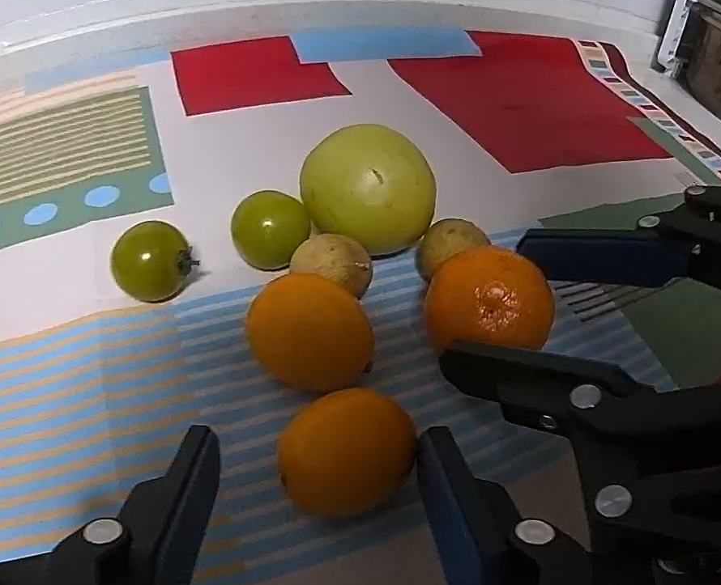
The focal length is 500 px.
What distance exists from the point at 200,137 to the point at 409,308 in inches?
6.02

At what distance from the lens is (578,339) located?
0.178 m

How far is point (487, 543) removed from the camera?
7.4 cm

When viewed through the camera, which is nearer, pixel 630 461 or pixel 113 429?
pixel 630 461

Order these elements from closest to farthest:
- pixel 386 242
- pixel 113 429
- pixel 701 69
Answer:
pixel 113 429 < pixel 386 242 < pixel 701 69

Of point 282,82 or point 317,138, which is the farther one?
point 282,82

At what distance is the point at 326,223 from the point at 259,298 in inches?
1.77

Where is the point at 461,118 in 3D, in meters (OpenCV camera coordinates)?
(0.064, -0.109, 0.295)

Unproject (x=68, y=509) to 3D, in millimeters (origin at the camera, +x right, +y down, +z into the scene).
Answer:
(-80, 60, 111)

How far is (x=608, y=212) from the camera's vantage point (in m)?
0.244

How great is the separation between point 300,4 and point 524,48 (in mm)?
200

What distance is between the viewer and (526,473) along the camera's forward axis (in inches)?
5.41

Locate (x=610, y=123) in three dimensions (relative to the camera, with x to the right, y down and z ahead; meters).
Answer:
(0.194, -0.130, 0.334)

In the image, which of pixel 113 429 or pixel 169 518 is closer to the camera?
pixel 169 518

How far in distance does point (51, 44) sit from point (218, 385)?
28.6 centimetres

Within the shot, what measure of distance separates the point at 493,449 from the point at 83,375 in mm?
131

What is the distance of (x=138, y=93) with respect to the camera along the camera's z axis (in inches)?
10.76

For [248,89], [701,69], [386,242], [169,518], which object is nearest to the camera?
[169,518]

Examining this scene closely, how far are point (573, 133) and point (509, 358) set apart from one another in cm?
24.8

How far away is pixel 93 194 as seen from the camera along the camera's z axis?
20.6cm

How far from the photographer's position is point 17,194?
203mm

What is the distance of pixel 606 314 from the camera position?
18.9cm

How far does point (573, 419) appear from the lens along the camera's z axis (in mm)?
101
